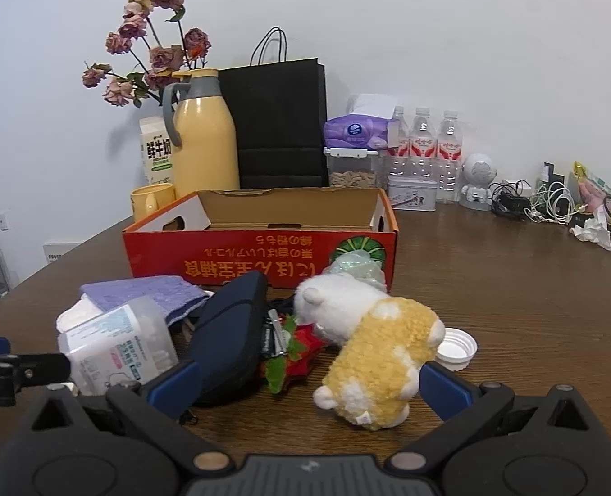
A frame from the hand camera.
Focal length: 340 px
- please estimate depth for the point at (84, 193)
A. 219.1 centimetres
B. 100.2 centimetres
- B
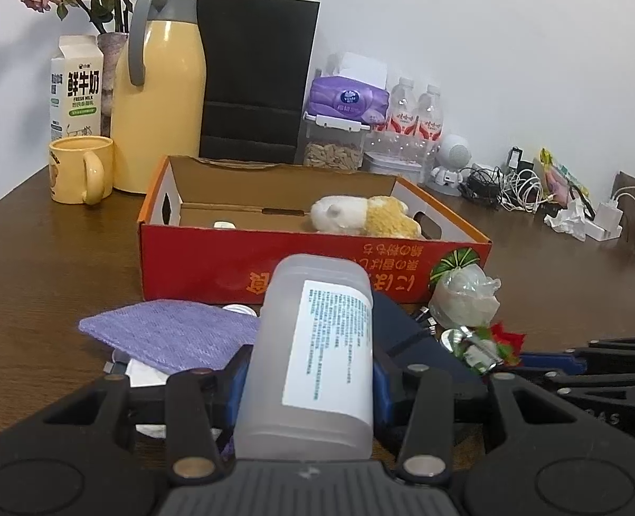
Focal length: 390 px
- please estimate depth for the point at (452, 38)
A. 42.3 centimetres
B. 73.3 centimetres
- B
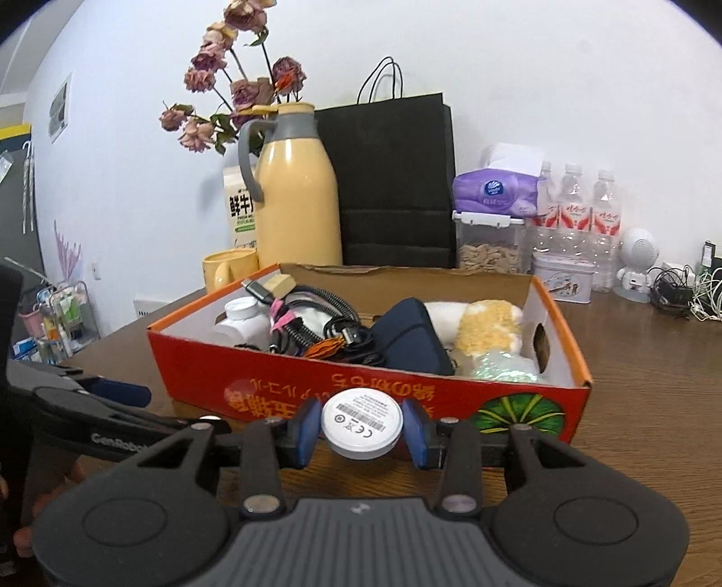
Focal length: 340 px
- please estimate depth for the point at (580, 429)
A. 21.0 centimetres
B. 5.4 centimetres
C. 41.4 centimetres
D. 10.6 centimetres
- A
